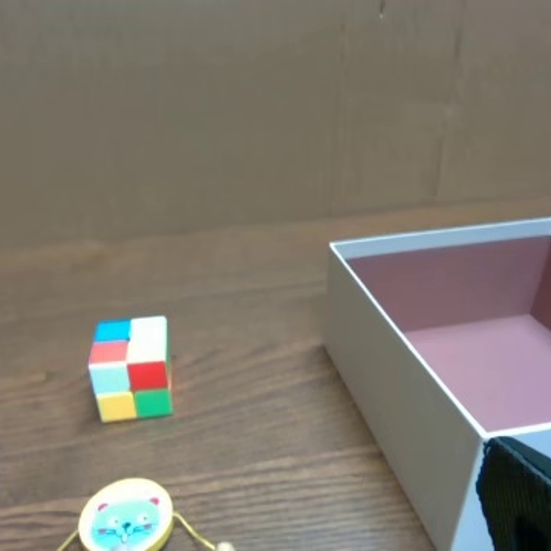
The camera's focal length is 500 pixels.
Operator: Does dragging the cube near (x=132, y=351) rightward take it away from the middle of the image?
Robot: no
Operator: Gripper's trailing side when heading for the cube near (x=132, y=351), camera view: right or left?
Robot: right
